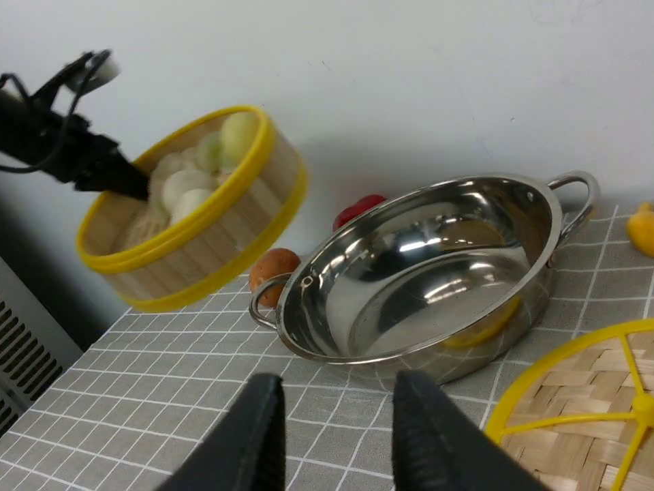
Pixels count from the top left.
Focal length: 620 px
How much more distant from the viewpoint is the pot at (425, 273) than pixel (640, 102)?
10.6 centimeters
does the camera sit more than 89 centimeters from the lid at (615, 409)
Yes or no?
No
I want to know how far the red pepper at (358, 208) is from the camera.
73.0 centimeters
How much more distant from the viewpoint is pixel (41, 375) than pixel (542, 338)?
65.4 centimeters
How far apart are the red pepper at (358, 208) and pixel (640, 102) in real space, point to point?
30.9 centimeters
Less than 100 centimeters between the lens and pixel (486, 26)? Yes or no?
Yes
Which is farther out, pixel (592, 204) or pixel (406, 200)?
Pixel (406, 200)
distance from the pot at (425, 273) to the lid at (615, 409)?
29.2 centimeters
